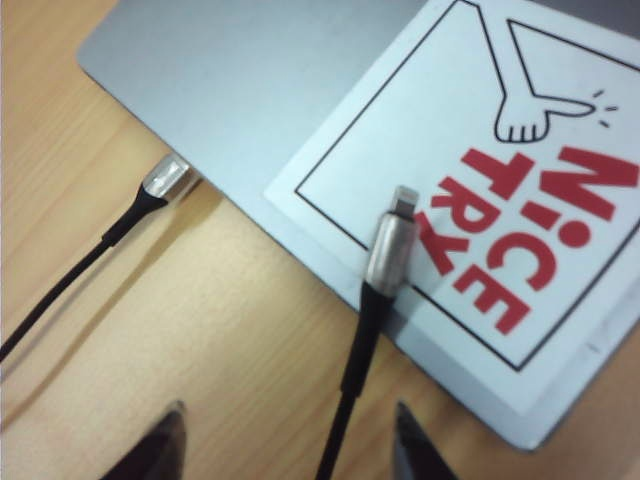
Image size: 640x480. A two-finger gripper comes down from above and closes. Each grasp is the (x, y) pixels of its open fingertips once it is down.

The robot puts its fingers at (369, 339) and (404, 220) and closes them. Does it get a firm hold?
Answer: No

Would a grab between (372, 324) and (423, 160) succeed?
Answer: No

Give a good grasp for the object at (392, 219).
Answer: [[331, 265], [451, 293]]

